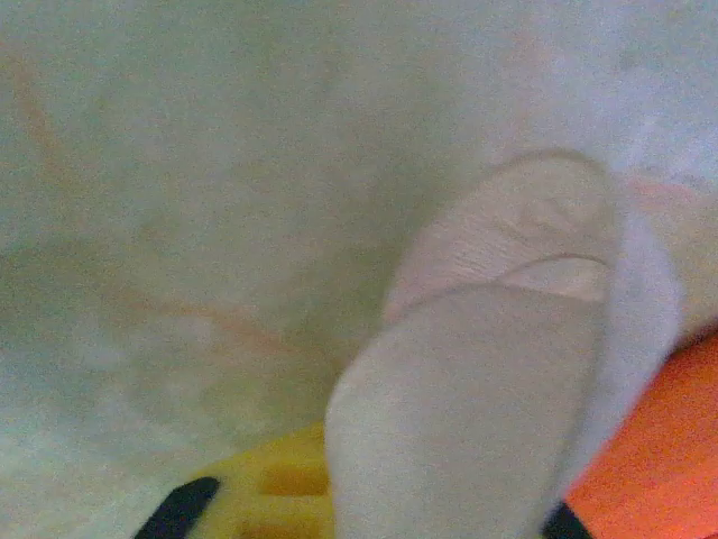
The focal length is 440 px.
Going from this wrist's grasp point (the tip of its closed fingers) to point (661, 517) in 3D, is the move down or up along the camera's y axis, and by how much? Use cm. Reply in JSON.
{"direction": "down", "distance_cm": 4.5}

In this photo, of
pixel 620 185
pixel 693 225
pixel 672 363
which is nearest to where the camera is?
pixel 620 185

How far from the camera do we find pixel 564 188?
0.221 feet

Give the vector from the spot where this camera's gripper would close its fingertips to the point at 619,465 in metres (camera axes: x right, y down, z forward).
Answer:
(0.080, 0.031, 0.041)

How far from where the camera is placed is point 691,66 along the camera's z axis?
0.203ft

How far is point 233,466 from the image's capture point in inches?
2.69

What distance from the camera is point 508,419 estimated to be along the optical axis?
0.069 meters

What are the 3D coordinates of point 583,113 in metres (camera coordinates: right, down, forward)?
(0.031, -0.021, 0.060)

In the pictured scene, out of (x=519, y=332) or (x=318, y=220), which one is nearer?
(x=318, y=220)

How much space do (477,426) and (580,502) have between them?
0.094m

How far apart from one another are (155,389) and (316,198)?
0.037 metres

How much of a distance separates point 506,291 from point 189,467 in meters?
0.066

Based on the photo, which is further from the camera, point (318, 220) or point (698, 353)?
point (698, 353)

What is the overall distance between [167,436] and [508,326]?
0.059 m

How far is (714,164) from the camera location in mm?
83

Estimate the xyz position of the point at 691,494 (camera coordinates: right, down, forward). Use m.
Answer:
(0.101, 0.068, 0.133)

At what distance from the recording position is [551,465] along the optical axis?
0.224 feet

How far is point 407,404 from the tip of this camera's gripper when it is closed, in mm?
27

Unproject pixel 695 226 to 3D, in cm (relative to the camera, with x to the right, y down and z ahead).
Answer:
(7.6, -1.0, 9.8)

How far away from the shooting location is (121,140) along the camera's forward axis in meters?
0.039

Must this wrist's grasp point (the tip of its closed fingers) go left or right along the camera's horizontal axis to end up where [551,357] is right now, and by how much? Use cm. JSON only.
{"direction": "right", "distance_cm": 3.3}

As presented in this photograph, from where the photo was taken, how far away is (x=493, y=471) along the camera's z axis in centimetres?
6.6

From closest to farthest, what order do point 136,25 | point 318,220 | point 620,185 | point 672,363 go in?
1. point 136,25
2. point 318,220
3. point 620,185
4. point 672,363

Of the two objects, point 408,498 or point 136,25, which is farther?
point 408,498

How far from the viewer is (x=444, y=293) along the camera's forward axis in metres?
0.073

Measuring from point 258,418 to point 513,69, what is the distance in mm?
68

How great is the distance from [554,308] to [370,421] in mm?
40
